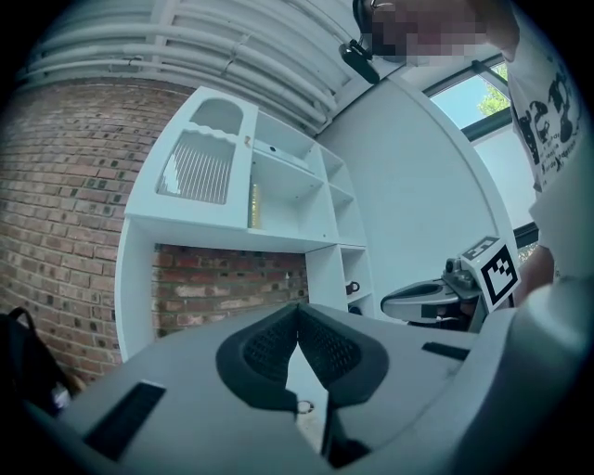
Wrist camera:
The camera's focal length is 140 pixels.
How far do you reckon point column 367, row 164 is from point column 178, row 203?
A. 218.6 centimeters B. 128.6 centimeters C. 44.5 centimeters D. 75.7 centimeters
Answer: B. 128.6 centimeters
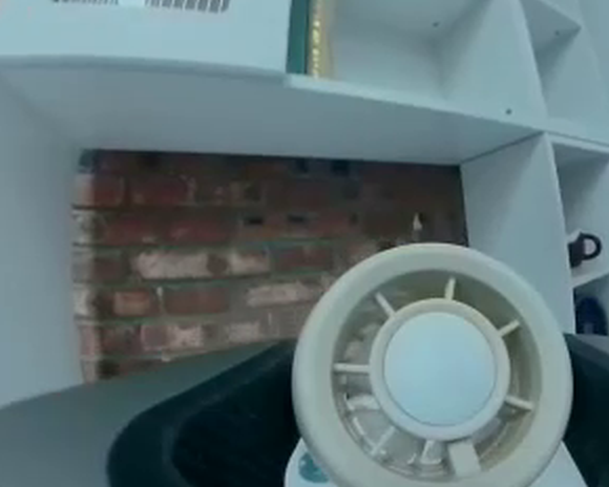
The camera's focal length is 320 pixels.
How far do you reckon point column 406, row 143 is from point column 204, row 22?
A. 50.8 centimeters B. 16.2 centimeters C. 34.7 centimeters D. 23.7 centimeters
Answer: C. 34.7 centimeters
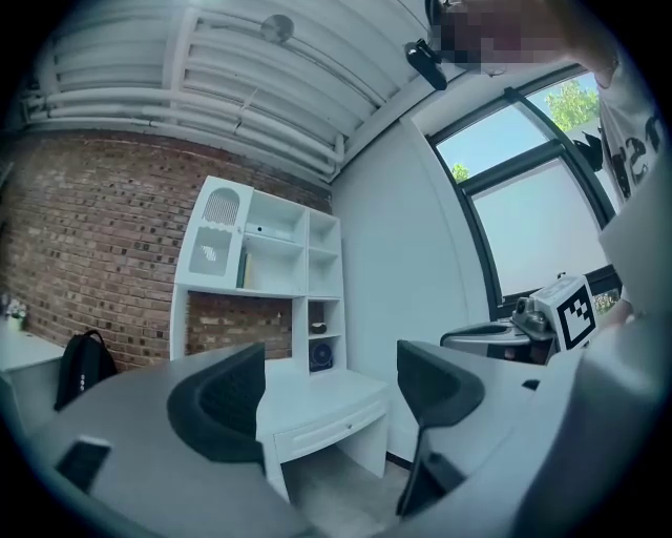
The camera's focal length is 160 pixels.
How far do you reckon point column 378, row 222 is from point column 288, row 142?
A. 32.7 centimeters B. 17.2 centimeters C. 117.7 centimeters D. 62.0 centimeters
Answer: C. 117.7 centimeters
